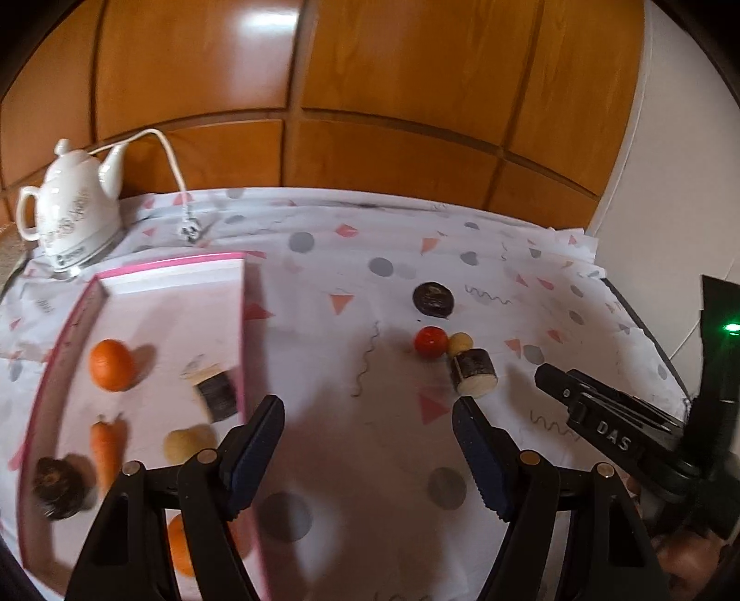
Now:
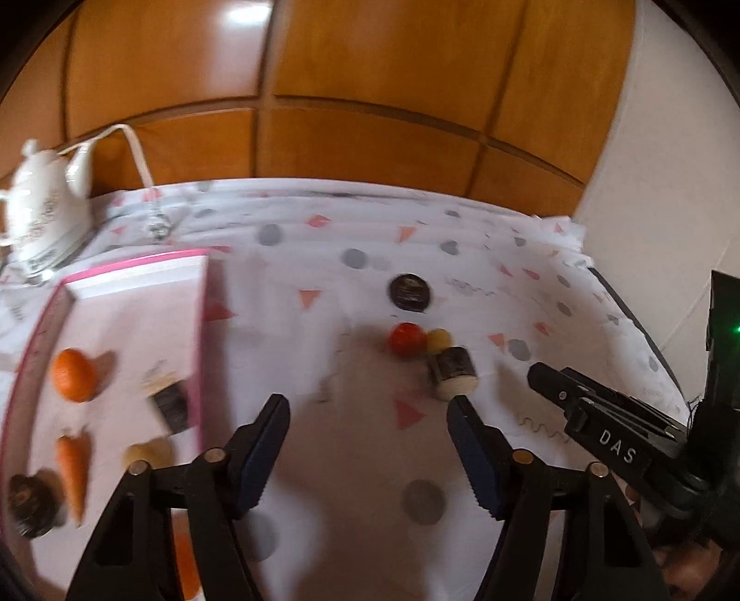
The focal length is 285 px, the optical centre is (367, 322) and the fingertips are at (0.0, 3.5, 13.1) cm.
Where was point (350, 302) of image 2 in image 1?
[378, 307]
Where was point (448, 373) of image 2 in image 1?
[469, 371]
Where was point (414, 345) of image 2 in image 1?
[438, 347]
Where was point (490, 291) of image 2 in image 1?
[507, 300]
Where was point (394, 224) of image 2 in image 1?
[417, 235]
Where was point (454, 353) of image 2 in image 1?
[475, 354]
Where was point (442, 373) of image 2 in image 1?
[463, 372]
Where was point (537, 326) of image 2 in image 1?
[551, 333]
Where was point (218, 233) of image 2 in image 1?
[250, 238]
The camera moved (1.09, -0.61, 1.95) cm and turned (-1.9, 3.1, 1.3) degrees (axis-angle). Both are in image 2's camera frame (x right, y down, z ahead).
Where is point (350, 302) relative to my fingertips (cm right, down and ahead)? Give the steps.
Same point in image 1: (378, 307)
Lens distortion: small
Corrected for the turn = (378, 307) rotated by (1.9, -3.1, -1.3) degrees = (362, 297)
Disparity in x = 362 - 350 = 12 px
Pixels from centre = 362 - 367 = -5 px
Depth = (focal length * move right - pixels from centre * move ahead) / disparity = (285 * 1.09 - (-5) * 1.95) / 12 = (310.65 - (-9.75)) / 12 = 320.4 / 12 = 26.7 cm
Right of the camera = (x - centre x) * depth / focal length = (350 - 367) * 26.7 / 285 = -1.6 cm
Down from the camera = (y - centre y) * depth / focal length = (302 - 322) * 26.7 / 285 = -1.9 cm
Offset = (right, down, depth) - fingertips = (-1.6, -1.9, 26.7) - (0.0, 3.5, 13.1) = (-1.6, -5.4, 13.6) cm
Would closing now pinch that exact spot? no
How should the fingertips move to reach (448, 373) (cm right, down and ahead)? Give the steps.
Same point in image 1: (469, 371)
Lens distortion: too large to triangulate
Depth: about 18.8 cm
Right of the camera: about 5.6 cm
Down from the camera: about 3.5 cm
Offset = (right, down, depth) - fingertips = (5.6, 3.5, 18.8) - (0.0, 3.5, 13.1) = (5.6, 0.0, 5.7) cm
Would closing now pinch that exact spot? no
